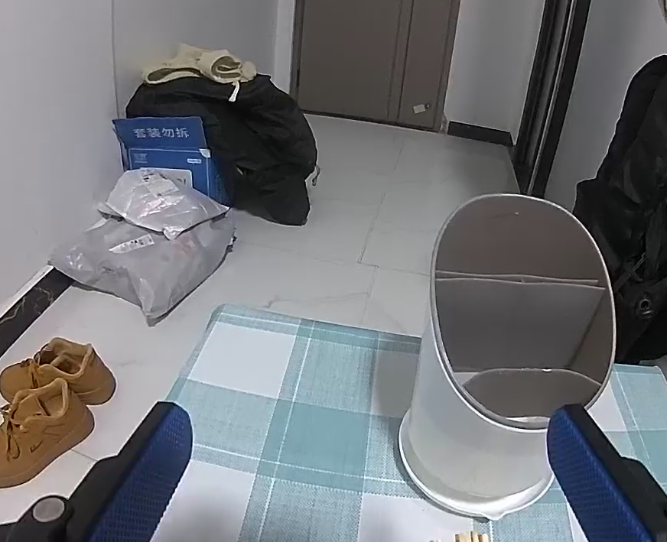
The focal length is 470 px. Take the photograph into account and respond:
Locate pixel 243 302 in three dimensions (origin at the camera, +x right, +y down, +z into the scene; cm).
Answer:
(-21.7, 7.5, 112.2)

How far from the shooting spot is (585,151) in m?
1.015

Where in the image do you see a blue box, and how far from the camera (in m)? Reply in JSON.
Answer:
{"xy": [170, 150], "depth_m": 1.236}

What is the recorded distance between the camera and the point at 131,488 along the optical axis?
0.252 feet

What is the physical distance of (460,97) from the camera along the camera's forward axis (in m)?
2.335

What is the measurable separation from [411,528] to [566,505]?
11.4cm

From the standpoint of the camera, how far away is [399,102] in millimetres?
2438

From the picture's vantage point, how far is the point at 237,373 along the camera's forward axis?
36.8 centimetres

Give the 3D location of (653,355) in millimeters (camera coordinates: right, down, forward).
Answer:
(432, 112, 526)

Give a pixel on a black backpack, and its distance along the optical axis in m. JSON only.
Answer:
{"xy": [663, 208], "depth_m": 0.437}

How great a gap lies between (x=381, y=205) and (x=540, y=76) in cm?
103.7

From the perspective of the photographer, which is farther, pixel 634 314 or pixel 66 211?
pixel 66 211

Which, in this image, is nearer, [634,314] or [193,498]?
[193,498]

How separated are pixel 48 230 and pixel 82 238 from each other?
10.2 cm

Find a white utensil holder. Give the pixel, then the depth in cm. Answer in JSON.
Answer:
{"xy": [491, 414], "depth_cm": 21.4}

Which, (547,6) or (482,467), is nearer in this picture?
(482,467)

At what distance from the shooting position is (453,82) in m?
2.299

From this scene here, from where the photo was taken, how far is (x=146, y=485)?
0.083 meters

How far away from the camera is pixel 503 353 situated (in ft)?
0.872

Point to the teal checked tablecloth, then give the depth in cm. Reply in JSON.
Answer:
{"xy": [292, 529], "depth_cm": 25.9}

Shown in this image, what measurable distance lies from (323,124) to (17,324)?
183.6 cm
